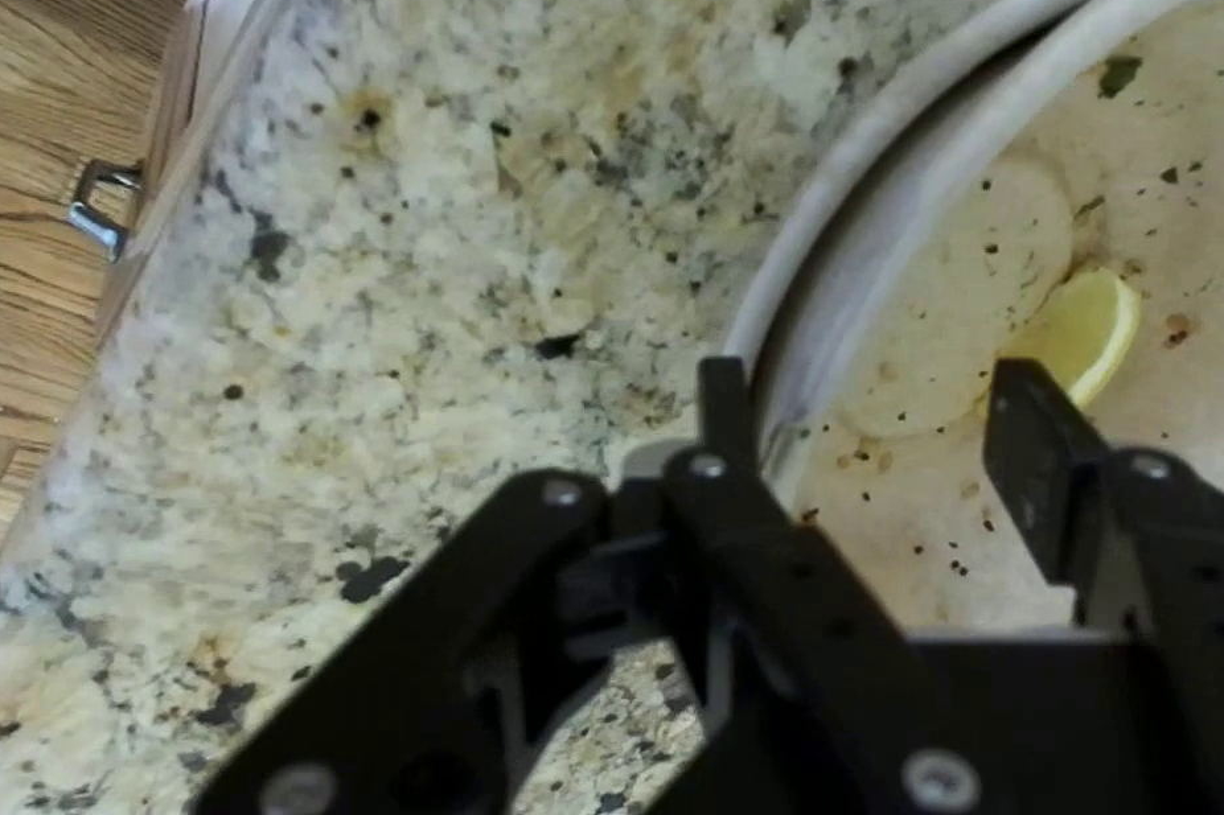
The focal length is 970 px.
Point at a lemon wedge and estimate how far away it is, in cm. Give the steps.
Pixel: (1073, 337)
Edges: (1043, 304), (1122, 359)
Apparent span = √((1122 − 1043)² + (359 − 304)²) = 96 px
Actual span ≈ 2.6 cm
Distance = focal length × actual span ÷ apparent span = 970 × 2.6 ÷ 96 = 26.3 cm
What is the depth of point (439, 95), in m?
0.197
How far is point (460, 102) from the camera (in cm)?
19.9
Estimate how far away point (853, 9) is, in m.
0.224
